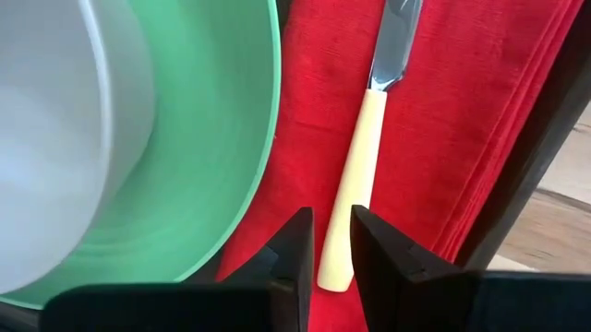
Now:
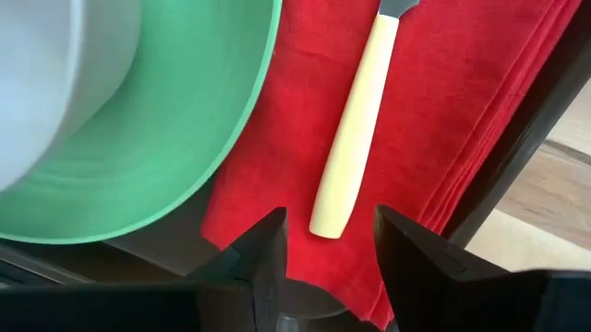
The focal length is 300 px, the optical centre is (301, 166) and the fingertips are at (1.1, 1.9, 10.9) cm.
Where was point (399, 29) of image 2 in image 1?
[388, 100]
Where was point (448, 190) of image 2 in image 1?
[447, 242]
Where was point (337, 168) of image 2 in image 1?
[339, 225]
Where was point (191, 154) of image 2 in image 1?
[207, 215]
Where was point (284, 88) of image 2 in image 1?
[288, 157]
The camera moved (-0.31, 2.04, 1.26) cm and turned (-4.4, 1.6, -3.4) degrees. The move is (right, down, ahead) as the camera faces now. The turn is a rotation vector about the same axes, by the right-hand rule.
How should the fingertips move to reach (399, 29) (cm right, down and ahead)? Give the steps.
Same point in image 1: (388, 100)
Lens distortion: small
Corrected for the turn = (388, 100) rotated by (4.4, -1.6, 3.4) degrees = (385, 81)
Shift in y = 81 - 29 = 52 px
Pixels from centre = 81 - 166 = -85 px
Depth = (focal length · move down - pixels from centre · move ahead) / shift = (300 · 2.04 - (-85) · 1.26) / 52 = (612 - (-107.1)) / 52 = 719.1 / 52 = 13.8 cm
Right of the camera = (x - centre x) · depth / focal length = (399 - 301) · 13.8 / 300 = 4.5 cm
Down from the camera = (y - centre y) · depth / focal length = (29 - 166) · 13.8 / 300 = -6.3 cm
Offset = (right, down, depth) - fingertips = (4.5, -6.3, 13.8) - (1.1, 1.9, 10.9) = (3.4, -8.2, 2.9) cm
Would closing now pinch that exact spot? no
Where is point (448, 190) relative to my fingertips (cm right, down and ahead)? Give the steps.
Same point in image 1: (447, 242)
Lens distortion: small
Corrected for the turn = (447, 242) rotated by (4.4, -1.6, 3.4) degrees = (430, 225)
Shift in y = 225 - 190 = 35 px
Pixels from centre = 225 - 166 = 59 px
Depth = (focal length · move down - pixels from centre · move ahead) / shift = (300 · 2.04 - 59 · 1.26) / 35 = (612 - 74.34) / 35 = 537.66 / 35 = 15.4 cm
Right of the camera = (x - centre x) · depth / focal length = (448 - 301) · 15.4 / 300 = 7.5 cm
Down from the camera = (y - centre y) · depth / focal length = (190 - 166) · 15.4 / 300 = 1.2 cm
Offset = (right, down, depth) - fingertips = (7.5, 1.2, 15.4) - (1.1, 1.9, 10.9) = (6.4, -0.7, 4.5) cm
Would closing now pinch that exact spot? no
